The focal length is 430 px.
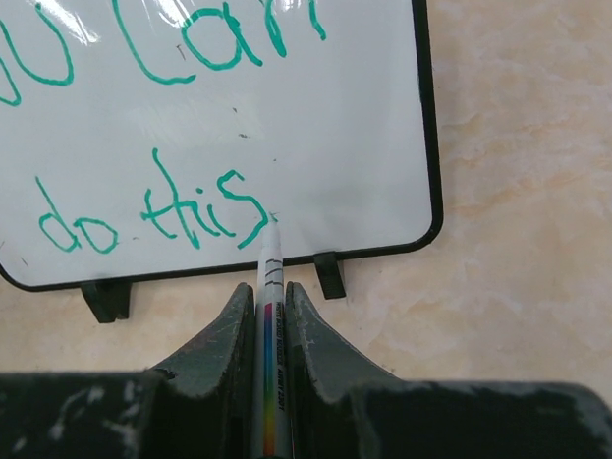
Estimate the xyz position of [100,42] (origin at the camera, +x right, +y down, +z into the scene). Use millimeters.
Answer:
(-97, -89, 196)

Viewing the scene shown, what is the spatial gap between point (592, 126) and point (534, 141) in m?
0.035

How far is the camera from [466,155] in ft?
0.947

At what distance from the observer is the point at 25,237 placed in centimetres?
26.9

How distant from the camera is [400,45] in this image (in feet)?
0.602

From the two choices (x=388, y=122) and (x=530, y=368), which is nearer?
(x=388, y=122)

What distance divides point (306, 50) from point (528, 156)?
17.2 centimetres

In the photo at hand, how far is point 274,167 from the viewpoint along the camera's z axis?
0.221 metres

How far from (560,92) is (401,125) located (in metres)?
0.160

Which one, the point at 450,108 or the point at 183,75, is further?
the point at 450,108

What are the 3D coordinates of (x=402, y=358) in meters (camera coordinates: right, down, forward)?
(0.056, 0.075, 0.249)

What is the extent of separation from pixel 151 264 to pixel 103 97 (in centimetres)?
10.7

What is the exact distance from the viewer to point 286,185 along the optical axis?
0.226m

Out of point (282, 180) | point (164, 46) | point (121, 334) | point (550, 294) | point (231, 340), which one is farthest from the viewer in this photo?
point (121, 334)

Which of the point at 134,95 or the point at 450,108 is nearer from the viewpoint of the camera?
the point at 134,95

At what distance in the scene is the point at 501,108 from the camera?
29.6cm

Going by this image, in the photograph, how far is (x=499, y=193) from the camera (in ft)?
0.900

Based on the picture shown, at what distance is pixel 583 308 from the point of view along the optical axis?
240 millimetres

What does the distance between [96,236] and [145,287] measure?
5.6cm

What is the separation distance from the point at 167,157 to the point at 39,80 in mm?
74

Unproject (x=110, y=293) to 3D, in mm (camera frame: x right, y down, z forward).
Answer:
(-132, 43, 280)

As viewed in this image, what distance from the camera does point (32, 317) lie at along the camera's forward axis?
0.311m

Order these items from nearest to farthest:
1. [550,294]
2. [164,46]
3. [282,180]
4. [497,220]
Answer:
[164,46]
[282,180]
[550,294]
[497,220]
